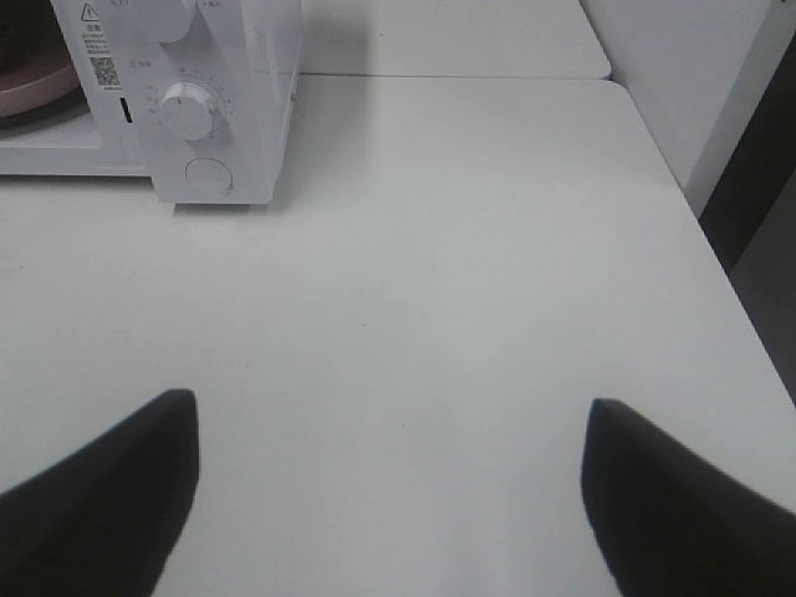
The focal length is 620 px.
Is the round button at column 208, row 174 narrow enough to fit in a gripper that opens to 60 mm? Reply YES or NO.
YES
answer left or right: which way must the round button move to be horizontally centred in the image?
right
